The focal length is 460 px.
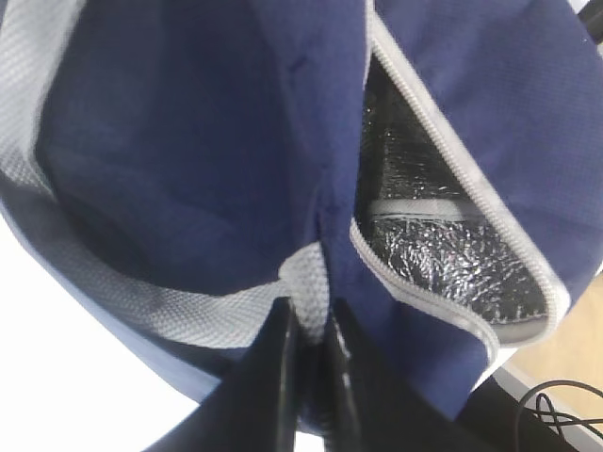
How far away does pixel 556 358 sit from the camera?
1.033m

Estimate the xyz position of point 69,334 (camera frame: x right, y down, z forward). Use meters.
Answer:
(-0.127, 0.068, 0.255)

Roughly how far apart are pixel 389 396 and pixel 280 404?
0.018 meters

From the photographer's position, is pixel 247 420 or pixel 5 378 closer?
pixel 247 420

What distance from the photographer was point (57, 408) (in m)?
0.253

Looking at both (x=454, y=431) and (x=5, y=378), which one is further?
(x=5, y=378)

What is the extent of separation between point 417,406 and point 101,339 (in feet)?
0.756

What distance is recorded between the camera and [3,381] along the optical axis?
248 mm

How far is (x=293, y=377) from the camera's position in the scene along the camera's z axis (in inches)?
3.18

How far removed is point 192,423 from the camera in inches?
2.62

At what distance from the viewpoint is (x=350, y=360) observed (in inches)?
3.38

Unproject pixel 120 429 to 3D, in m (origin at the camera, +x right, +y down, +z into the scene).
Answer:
(-0.101, 0.122, 0.260)

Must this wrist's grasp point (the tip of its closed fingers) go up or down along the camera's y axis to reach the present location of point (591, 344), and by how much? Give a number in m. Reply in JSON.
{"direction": "down", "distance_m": 0.271}

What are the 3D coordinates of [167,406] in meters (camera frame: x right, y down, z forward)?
(-0.076, 0.111, 0.265)

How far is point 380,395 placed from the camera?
7.4cm

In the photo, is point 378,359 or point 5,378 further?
point 5,378

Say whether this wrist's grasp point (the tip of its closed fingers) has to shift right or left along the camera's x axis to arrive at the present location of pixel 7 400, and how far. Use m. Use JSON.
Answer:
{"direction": "left", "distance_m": 0.159}

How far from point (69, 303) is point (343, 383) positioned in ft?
0.720

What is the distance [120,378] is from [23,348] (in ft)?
0.172

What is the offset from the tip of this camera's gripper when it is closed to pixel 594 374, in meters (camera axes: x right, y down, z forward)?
(0.657, 0.338, 0.933)

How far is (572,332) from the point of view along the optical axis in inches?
41.33

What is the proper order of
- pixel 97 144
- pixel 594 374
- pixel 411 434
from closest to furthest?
pixel 411 434 → pixel 97 144 → pixel 594 374

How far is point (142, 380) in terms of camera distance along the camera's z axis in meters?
0.263

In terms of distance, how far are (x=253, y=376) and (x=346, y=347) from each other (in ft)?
0.064

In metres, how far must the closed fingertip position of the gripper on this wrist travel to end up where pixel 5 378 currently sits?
0.213

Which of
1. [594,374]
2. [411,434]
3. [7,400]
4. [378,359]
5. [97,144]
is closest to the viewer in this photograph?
[411,434]

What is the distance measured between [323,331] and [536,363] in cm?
109.1
